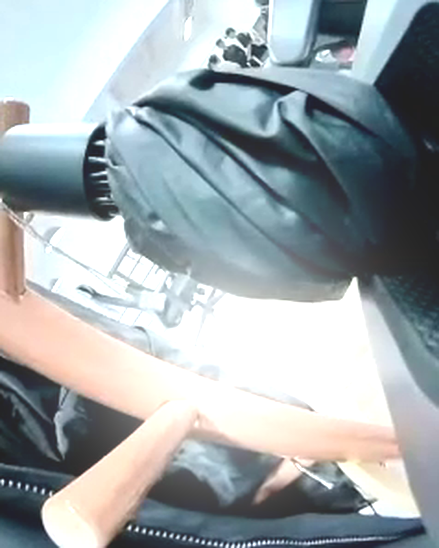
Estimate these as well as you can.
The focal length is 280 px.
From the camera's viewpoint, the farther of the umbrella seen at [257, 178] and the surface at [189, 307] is the surface at [189, 307].
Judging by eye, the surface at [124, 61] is 2.48 m from the camera.
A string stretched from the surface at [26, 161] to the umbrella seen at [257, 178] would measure 0.10 m.
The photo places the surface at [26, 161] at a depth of 0.10 m.
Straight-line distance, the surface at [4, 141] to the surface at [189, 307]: 2.22 m.
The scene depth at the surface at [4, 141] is 0.10 m.
